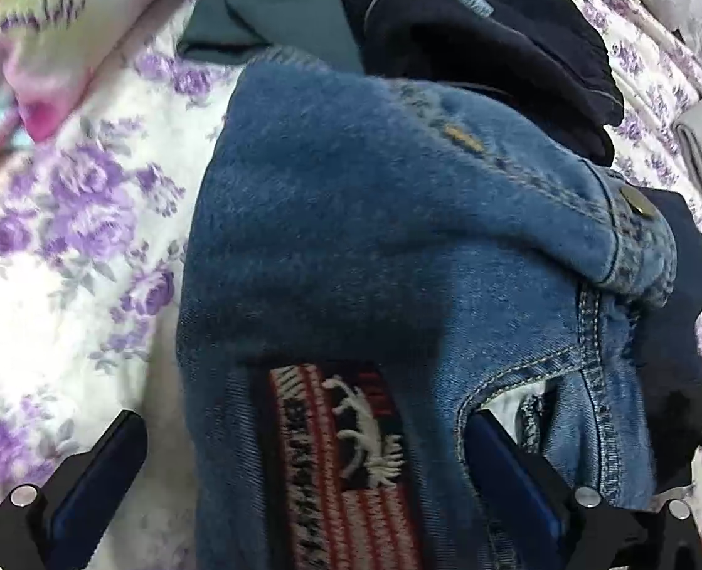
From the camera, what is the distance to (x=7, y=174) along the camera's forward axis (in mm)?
109

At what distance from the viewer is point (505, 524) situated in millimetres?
78

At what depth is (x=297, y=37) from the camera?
16.0cm

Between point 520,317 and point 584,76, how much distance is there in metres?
0.23

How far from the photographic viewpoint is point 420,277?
101 millimetres

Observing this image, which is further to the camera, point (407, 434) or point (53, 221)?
point (53, 221)

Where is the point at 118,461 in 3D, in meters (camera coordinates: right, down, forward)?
(-0.061, 0.047, 0.081)

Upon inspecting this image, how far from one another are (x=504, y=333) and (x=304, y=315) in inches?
2.17

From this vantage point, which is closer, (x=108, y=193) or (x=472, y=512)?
(x=472, y=512)

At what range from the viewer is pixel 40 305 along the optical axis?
10.5 centimetres

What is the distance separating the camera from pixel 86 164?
0.13 m

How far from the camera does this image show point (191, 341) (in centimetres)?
9.6

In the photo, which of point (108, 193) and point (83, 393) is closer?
point (83, 393)

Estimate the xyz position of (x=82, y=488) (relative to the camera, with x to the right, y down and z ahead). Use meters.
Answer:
(-0.059, 0.045, 0.062)

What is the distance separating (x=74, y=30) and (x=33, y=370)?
142mm

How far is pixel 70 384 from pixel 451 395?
0.12 metres

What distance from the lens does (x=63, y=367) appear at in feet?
0.34

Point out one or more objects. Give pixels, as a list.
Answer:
- waistband (639, 236)
- bundled jeans (369, 248)
